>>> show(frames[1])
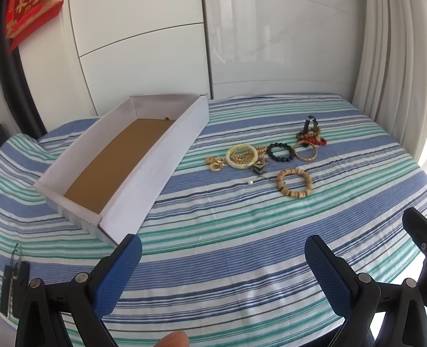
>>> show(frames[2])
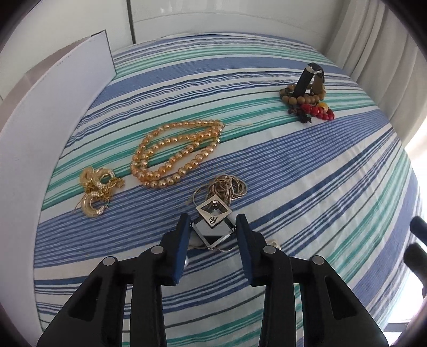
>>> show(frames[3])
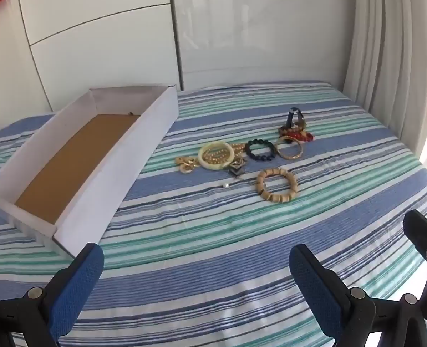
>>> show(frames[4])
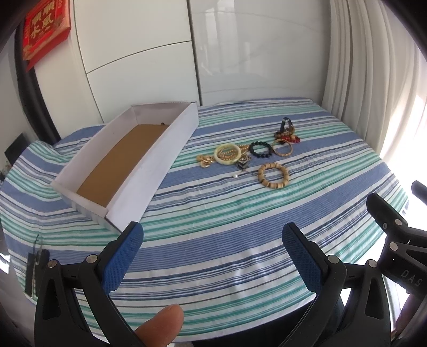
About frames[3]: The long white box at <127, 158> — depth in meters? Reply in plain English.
Seen from the camera, the long white box at <127, 158> lies at a depth of 0.389 m.

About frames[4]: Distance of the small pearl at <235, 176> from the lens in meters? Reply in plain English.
The distance between the lens and the small pearl at <235, 176> is 0.409 m.

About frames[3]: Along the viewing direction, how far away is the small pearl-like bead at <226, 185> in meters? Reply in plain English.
Measured from the camera, the small pearl-like bead at <226, 185> is 0.416 m away.

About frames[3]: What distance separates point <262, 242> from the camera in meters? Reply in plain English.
The distance between the lens and point <262, 242> is 0.331 m.

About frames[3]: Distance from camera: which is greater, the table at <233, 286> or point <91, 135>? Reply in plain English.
For the table at <233, 286> versus point <91, 135>, the deeper object is point <91, 135>.

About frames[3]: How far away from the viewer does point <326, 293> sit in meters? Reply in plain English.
The distance between the lens and point <326, 293> is 0.068 m.

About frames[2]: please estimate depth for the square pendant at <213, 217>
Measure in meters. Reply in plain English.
The distance between the lens and the square pendant at <213, 217> is 0.118 m.

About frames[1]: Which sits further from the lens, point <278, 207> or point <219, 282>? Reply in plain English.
Of point <219, 282> and point <278, 207>, the one sitting further away is point <278, 207>.

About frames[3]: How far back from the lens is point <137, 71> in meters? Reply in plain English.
By my estimate, point <137, 71> is 0.666 m from the camera.

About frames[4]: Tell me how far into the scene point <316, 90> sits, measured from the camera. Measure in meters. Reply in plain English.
The estimated depth of point <316, 90> from the camera is 0.758 m.

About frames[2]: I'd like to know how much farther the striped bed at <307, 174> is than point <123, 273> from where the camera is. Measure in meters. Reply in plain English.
Along the optical axis, the striped bed at <307, 174> is offset behind point <123, 273> by 0.092 m.

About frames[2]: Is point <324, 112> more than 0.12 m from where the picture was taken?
Yes.

